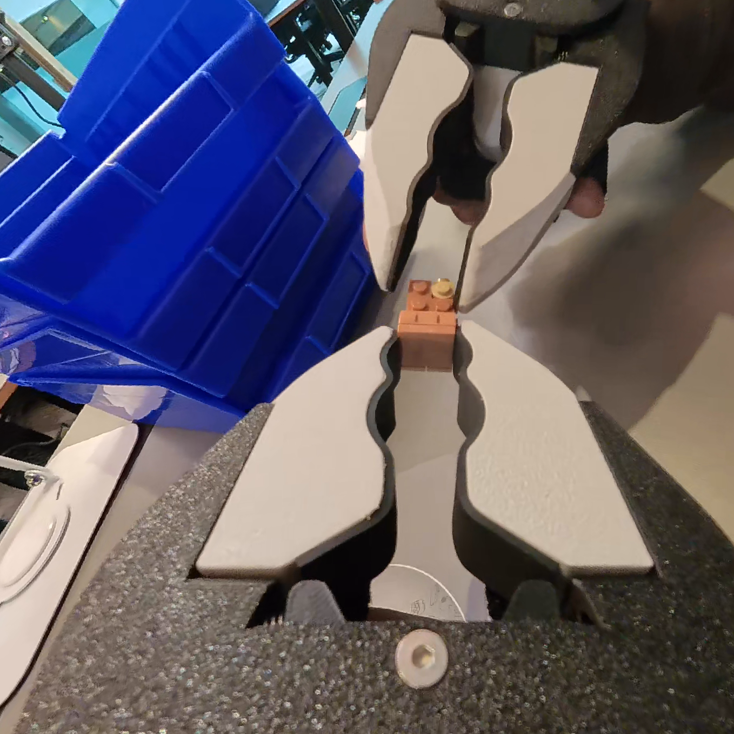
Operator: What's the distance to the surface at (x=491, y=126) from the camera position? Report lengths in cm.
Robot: 17.4
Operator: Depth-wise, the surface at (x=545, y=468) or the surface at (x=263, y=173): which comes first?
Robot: surface at (x=545, y=468)
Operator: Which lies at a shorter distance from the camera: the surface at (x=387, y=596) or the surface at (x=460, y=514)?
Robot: surface at (x=460, y=514)
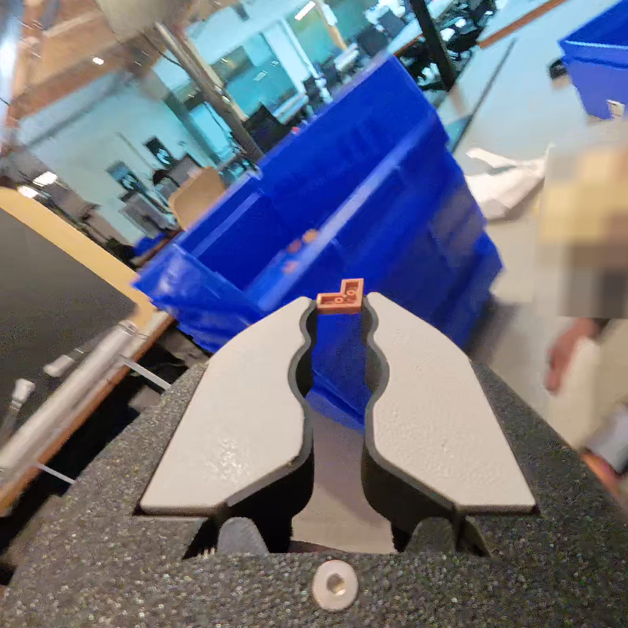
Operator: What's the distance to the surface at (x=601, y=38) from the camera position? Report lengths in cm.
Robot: 60.3
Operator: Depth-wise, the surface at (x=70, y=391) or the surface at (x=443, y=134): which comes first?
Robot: surface at (x=443, y=134)
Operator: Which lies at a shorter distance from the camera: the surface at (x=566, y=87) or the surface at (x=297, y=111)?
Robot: surface at (x=566, y=87)
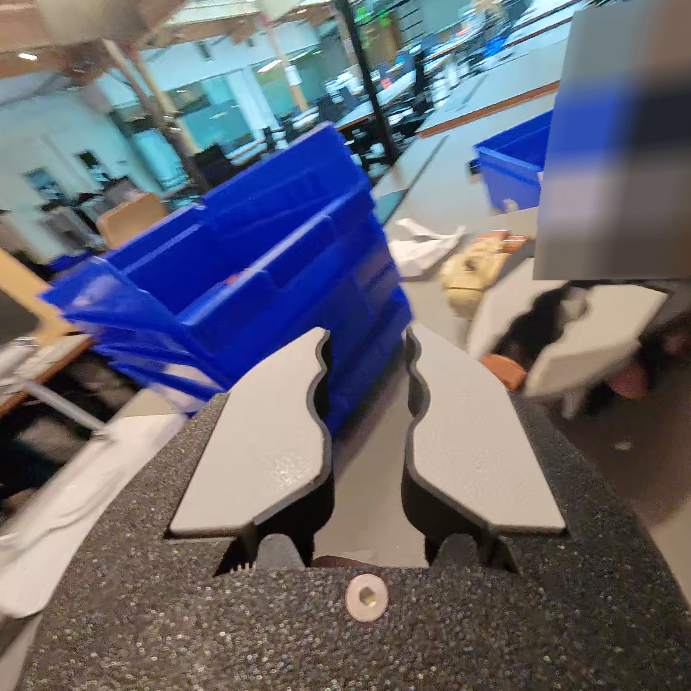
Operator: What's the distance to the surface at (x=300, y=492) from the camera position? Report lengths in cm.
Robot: 6.9
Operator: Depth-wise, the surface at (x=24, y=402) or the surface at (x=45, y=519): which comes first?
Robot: surface at (x=45, y=519)
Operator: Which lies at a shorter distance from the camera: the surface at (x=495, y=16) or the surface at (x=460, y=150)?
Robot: surface at (x=460, y=150)
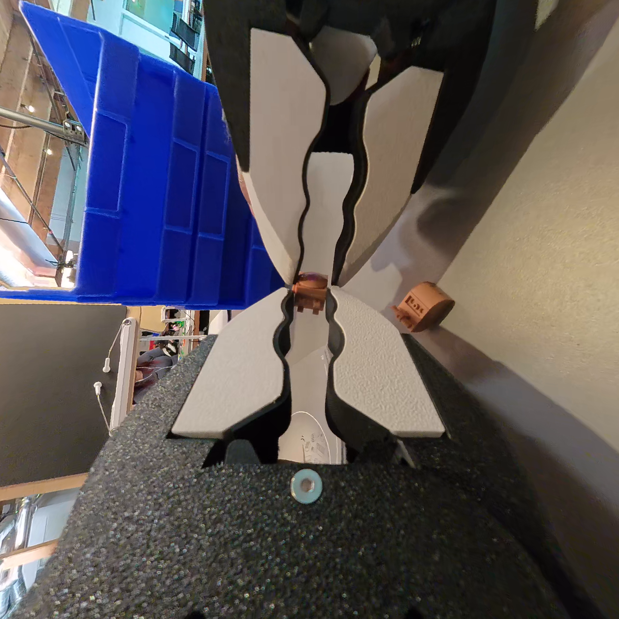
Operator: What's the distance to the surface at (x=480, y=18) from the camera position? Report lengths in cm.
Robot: 8.6
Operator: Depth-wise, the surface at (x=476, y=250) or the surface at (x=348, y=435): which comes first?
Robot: surface at (x=348, y=435)
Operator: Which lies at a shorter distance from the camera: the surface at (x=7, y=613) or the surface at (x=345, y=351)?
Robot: surface at (x=345, y=351)
